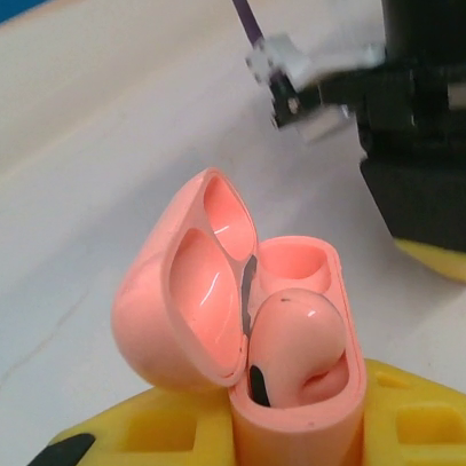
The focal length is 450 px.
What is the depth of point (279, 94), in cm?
21.8
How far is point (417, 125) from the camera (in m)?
0.148
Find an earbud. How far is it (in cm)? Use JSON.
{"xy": [297, 363], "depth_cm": 6.9}
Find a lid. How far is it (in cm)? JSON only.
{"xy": [172, 326], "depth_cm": 5.6}
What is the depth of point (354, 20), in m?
0.522
